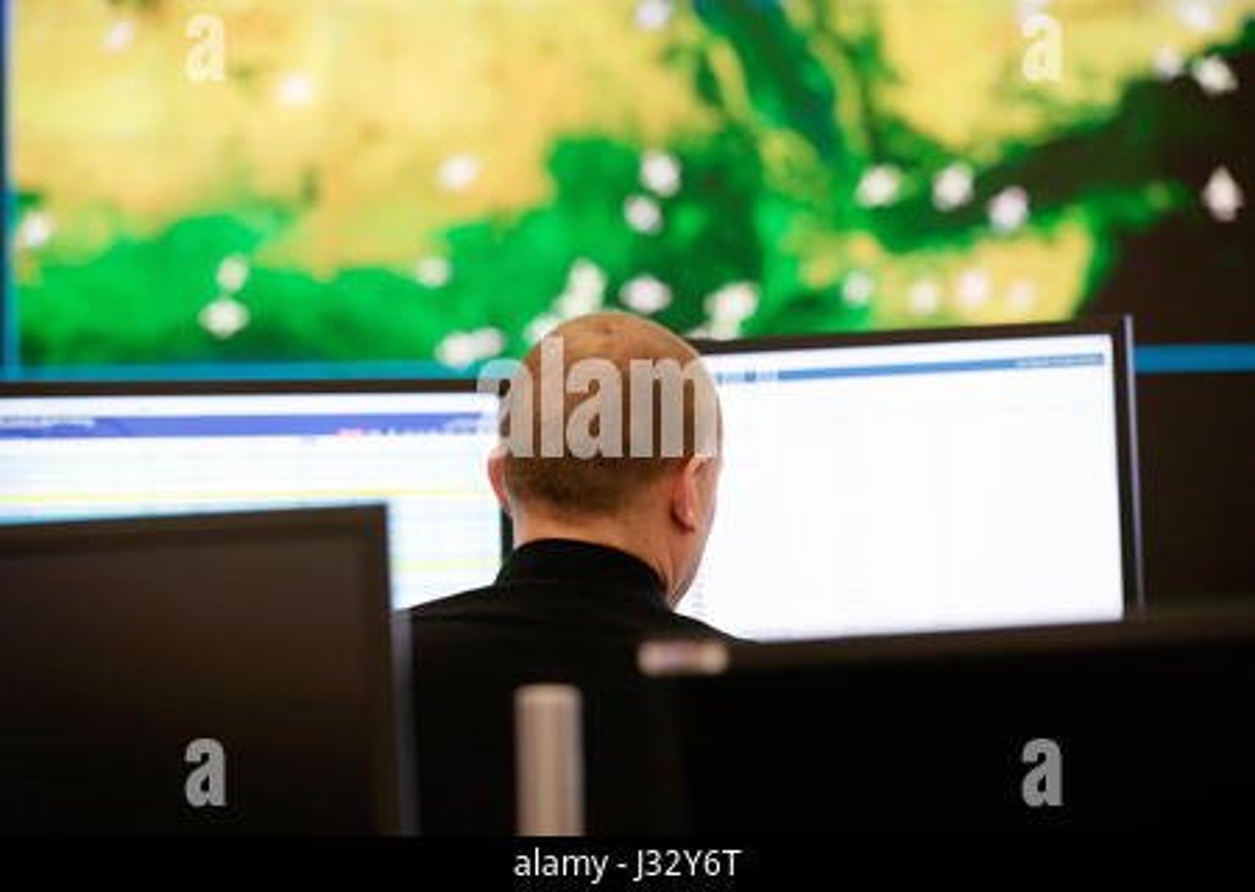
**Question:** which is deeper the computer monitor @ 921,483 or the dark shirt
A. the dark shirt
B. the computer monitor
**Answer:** B

